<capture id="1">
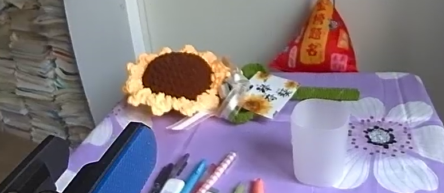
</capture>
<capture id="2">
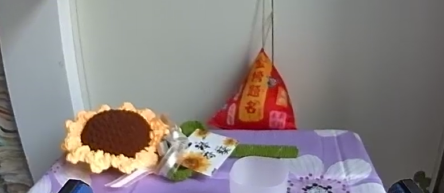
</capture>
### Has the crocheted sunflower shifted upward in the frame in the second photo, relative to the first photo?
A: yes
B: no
B

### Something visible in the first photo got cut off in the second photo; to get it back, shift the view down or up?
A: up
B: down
B

